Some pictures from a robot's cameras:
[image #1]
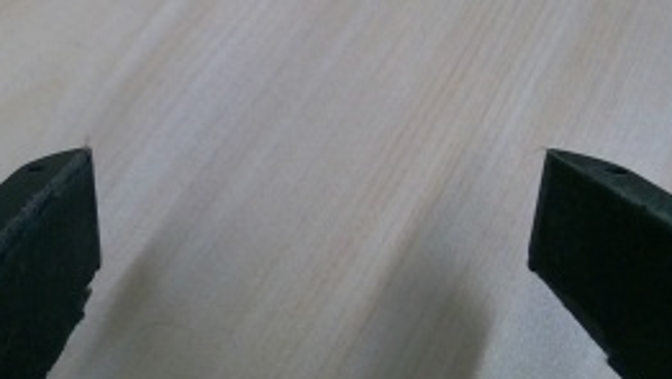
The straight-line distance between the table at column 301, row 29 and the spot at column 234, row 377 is 84 millimeters.
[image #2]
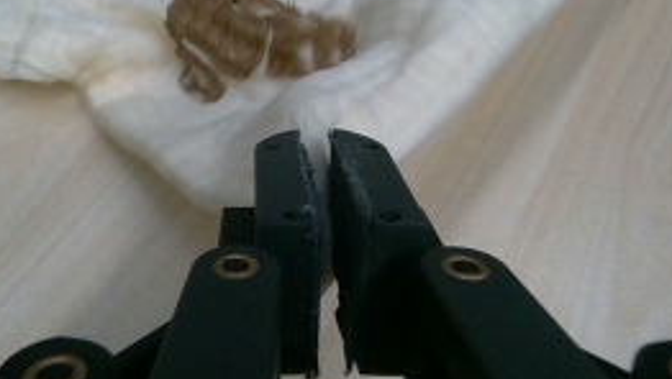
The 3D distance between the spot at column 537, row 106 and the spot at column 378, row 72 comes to 71 millimeters.
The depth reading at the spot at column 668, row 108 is 209 millimeters.
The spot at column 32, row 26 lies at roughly 162 millimeters from the camera.
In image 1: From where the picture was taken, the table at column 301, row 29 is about 140 millimeters away.
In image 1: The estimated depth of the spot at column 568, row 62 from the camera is 147 millimeters.
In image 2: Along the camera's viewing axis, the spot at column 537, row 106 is 198 millimeters out.
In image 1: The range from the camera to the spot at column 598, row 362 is 120 millimeters.
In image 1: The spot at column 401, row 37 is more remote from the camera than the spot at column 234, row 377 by 34 millimeters.
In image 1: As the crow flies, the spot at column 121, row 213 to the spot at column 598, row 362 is 102 millimeters.
